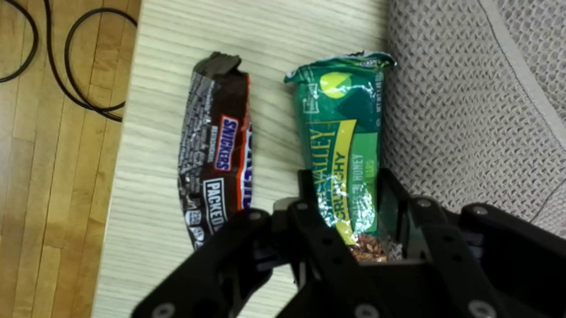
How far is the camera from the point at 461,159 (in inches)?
6.80

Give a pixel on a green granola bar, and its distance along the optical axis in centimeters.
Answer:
(340, 106), 14.6 centimeters

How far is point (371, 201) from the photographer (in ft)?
0.526

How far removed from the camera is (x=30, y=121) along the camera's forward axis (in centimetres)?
87.9

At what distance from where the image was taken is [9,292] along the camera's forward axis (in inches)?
40.28

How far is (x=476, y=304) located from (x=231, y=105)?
114 mm

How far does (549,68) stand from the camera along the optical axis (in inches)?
6.84

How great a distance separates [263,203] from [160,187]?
5.9cm

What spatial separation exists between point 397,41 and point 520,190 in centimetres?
11.6

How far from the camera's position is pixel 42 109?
87.2cm

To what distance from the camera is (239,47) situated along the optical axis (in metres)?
0.167

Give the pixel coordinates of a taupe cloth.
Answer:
(446,132)

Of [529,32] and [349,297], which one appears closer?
[349,297]

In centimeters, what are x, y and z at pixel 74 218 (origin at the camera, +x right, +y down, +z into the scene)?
(-63.1, 18.9, 96.5)

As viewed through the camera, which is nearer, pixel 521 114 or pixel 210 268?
pixel 210 268

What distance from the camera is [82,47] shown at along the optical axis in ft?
2.736

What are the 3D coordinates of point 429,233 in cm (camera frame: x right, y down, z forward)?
(4.4, 2.4, 9.8)

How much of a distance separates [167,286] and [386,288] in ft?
0.191
